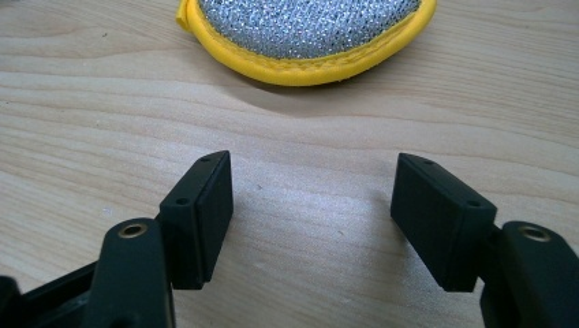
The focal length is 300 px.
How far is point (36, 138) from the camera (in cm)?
12.2
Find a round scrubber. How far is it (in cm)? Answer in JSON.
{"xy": [292, 43], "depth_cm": 11.3}
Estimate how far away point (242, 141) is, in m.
0.122
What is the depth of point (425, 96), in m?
0.136
